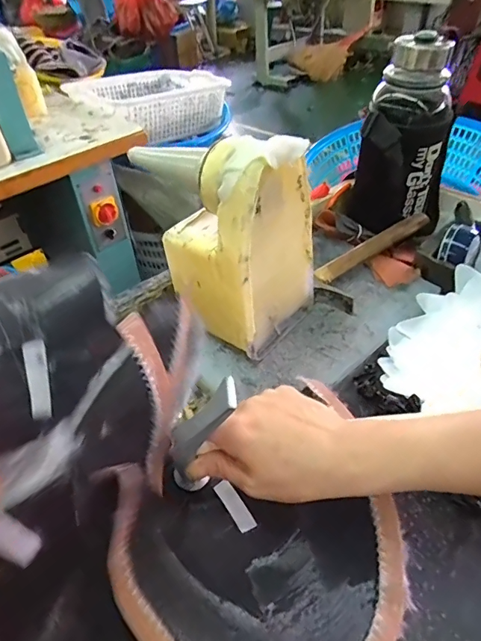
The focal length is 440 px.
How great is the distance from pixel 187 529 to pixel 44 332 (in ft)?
0.585

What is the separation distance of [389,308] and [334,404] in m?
0.182

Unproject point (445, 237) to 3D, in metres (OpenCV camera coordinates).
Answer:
(0.254, -0.102, 0.544)

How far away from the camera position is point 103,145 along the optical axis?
3.530 ft

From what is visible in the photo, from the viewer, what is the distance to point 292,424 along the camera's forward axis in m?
0.289

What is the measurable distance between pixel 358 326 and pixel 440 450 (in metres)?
0.237

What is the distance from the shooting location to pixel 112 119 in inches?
47.18

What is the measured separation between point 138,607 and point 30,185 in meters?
0.994

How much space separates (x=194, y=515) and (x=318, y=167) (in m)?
1.060

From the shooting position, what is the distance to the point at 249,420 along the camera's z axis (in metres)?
0.290

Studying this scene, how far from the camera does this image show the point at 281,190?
401 mm

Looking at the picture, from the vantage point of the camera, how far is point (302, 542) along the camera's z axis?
31.8cm

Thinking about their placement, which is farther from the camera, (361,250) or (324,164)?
(324,164)

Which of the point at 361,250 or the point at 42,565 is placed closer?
the point at 42,565

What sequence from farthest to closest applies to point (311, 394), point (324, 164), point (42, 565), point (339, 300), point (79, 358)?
point (324, 164) → point (339, 300) → point (311, 394) → point (79, 358) → point (42, 565)

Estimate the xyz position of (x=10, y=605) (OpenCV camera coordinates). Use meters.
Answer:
(-0.126, 0.156, 0.240)

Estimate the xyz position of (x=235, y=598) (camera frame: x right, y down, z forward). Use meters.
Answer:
(-0.003, 0.187, 0.295)

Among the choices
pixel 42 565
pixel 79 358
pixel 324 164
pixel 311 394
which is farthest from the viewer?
pixel 324 164

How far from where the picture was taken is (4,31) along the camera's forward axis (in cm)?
112.6

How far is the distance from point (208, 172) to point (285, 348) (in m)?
0.199

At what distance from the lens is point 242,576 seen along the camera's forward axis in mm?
306

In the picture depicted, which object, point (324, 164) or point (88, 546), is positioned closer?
point (88, 546)

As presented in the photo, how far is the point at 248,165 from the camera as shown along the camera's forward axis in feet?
1.147
